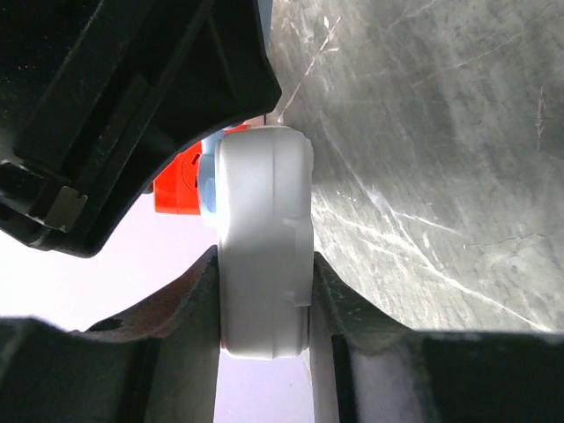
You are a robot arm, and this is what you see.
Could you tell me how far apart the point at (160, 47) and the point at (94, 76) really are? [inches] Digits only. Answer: 1.0
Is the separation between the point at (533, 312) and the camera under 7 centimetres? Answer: No.
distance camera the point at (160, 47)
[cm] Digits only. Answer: 10.3
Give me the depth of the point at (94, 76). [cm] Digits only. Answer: 8.3
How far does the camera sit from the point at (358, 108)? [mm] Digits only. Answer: 246
